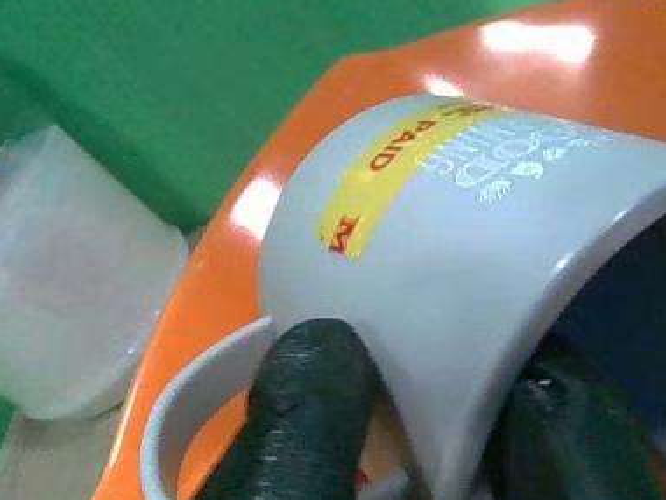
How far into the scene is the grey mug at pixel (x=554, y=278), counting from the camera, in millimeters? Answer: 79 mm
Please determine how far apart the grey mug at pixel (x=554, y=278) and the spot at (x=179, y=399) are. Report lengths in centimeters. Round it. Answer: 7 cm
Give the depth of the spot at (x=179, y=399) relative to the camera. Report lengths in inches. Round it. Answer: 5 in
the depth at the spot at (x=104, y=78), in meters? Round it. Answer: 0.30 m
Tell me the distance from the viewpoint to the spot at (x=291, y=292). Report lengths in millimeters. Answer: 123 mm
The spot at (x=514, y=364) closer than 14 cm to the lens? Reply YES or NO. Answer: YES
